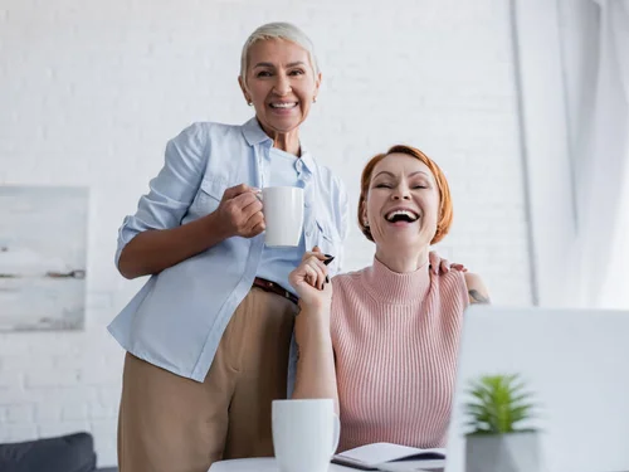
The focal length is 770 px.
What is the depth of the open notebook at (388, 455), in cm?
104.6
